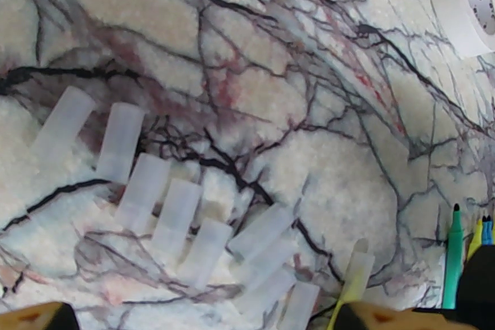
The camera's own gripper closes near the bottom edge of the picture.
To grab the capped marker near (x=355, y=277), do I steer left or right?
right
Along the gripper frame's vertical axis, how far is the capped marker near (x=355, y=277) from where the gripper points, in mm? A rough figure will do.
down 102
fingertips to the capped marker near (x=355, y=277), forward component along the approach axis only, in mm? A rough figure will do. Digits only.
91
